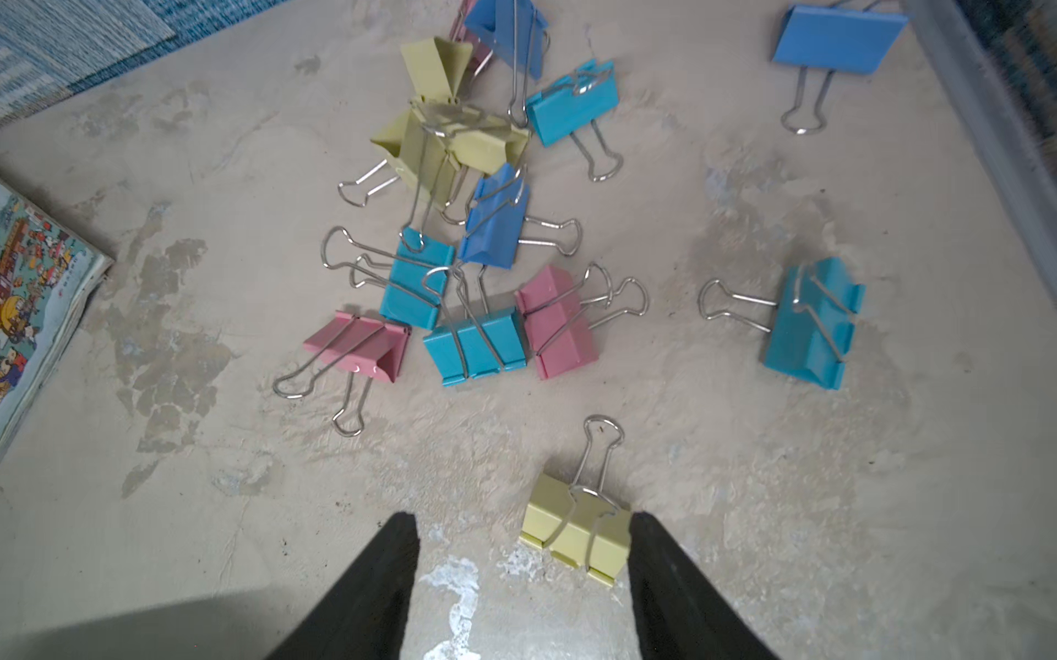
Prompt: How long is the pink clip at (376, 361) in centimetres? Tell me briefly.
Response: Approximately 5.4 centimeters.

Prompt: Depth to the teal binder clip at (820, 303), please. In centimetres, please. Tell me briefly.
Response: About 17.2 centimeters.

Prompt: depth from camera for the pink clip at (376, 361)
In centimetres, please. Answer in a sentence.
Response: Its depth is about 20.8 centimeters.

